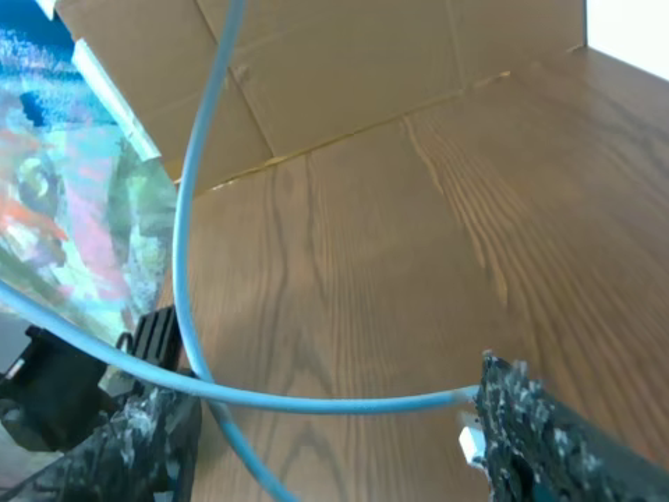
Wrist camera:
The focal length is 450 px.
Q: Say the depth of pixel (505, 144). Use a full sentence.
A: From the look of it, pixel (505, 144) is 0.655 m from the camera.
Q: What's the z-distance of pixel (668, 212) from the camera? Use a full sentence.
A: From the viewpoint of this photo, pixel (668, 212) is 0.457 m away.
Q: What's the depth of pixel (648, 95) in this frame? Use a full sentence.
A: The distance from the camera to pixel (648, 95) is 0.618 m.
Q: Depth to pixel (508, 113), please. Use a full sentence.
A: From the look of it, pixel (508, 113) is 0.716 m from the camera.
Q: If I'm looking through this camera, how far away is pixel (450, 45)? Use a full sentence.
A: The distance between the lens and pixel (450, 45) is 0.786 m.
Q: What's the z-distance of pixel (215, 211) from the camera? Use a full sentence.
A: Seen from the camera, pixel (215, 211) lies at a depth of 0.839 m.
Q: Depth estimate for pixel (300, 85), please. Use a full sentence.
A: Pixel (300, 85) appears at a camera distance of 0.812 m.
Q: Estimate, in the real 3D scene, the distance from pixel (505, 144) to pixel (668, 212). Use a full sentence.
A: distance from pixel (505, 144) to pixel (668, 212) is roughly 0.246 m
